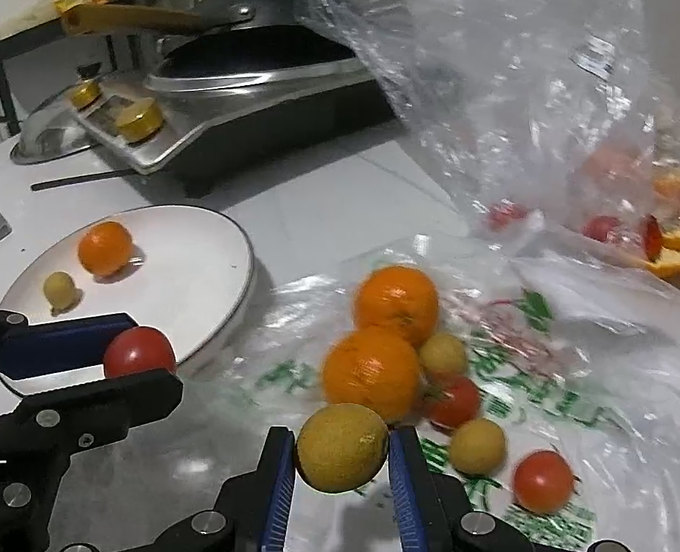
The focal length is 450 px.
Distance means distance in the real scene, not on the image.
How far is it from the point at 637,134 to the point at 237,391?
0.312m

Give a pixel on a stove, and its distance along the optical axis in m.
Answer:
(260, 117), 0.351 m

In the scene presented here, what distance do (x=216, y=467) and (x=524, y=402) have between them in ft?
0.513

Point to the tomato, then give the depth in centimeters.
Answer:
(139, 352), 13.9 centimeters

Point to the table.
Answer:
[347,175]

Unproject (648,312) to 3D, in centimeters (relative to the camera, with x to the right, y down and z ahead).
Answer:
(15.2, 1.4, 18.0)

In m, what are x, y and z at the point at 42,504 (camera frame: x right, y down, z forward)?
(-0.070, 0.052, 0.077)

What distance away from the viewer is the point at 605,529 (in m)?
0.148

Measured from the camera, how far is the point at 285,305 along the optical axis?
0.257 meters

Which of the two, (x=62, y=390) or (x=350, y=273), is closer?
(x=62, y=390)

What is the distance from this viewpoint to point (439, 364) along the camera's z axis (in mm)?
206

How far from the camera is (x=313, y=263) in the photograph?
302 millimetres

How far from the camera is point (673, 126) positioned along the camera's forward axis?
0.969 ft

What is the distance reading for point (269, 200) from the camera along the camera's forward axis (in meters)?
0.373

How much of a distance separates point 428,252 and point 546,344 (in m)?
0.083

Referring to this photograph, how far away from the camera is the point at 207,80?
0.382 metres

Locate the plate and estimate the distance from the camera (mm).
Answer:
(203, 262), 289 mm

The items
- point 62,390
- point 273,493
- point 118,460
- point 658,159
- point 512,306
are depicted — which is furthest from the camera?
point 658,159

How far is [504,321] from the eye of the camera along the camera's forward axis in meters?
0.228

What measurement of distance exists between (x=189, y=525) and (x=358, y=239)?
0.264m

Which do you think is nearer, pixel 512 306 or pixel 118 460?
pixel 118 460
